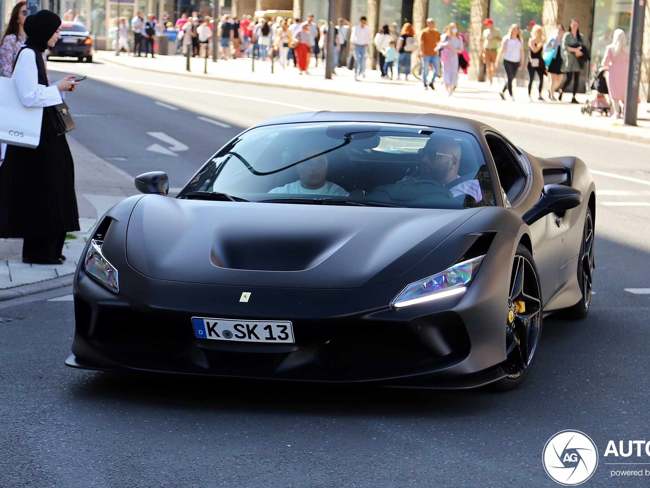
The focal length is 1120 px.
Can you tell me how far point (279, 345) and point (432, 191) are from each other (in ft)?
4.26

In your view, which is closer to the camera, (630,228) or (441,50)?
(630,228)

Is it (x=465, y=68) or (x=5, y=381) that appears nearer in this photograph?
(x=5, y=381)

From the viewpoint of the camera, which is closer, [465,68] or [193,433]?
[193,433]

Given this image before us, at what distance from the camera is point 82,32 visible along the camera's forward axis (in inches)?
1774

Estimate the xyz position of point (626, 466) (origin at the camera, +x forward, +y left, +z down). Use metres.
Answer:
(4.01, -1.08, 0.80)

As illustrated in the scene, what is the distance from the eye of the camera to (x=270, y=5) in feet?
221

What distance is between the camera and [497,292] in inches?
181

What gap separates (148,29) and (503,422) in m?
51.6

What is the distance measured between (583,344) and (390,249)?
6.59ft

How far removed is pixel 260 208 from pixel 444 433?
1.37 metres

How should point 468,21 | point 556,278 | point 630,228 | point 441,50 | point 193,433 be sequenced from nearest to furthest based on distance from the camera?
1. point 193,433
2. point 556,278
3. point 630,228
4. point 441,50
5. point 468,21

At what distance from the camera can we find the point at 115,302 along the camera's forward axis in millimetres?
4597

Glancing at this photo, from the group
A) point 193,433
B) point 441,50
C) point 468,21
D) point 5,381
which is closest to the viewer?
point 193,433

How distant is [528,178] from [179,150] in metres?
11.1

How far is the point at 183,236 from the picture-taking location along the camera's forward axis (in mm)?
4819

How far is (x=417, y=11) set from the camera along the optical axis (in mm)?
43099

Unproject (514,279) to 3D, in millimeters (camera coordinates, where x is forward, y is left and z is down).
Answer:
(4934, -838, 155)

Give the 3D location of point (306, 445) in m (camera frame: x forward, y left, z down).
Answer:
(4.14, 0.07, 0.75)

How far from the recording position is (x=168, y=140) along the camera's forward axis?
18.0 metres

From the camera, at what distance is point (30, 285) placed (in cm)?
745

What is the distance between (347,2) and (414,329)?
47.8 meters

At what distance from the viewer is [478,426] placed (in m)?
4.45
